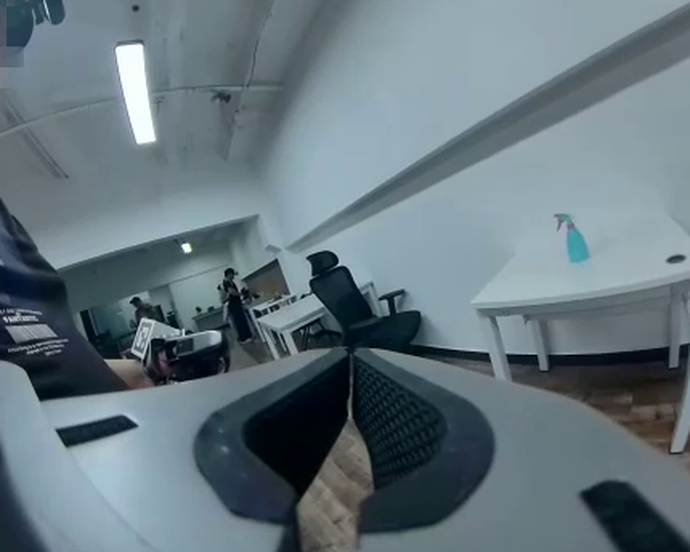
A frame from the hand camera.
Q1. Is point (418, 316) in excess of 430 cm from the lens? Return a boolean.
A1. False

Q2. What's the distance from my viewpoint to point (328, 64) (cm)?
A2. 144.0 cm.

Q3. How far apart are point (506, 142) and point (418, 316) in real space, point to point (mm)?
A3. 1326 mm.

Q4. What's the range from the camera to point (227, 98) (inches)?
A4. 67.4 in.

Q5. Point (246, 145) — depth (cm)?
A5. 295.3 cm.

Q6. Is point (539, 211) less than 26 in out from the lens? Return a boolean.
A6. False

